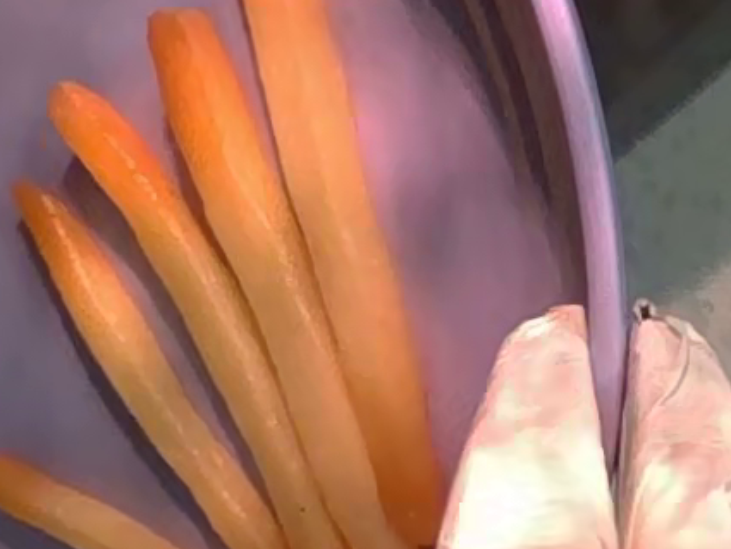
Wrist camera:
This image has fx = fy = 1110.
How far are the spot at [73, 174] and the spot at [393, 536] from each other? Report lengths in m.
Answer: 0.081 meters.
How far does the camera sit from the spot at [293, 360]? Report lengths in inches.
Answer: 6.3 inches.
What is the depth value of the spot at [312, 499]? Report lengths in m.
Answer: 0.163 meters.
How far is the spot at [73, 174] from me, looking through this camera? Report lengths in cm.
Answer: 19.0 centimeters.
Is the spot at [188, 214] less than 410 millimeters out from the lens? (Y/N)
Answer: Y.
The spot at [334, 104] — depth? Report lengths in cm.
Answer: 15.6 centimeters.
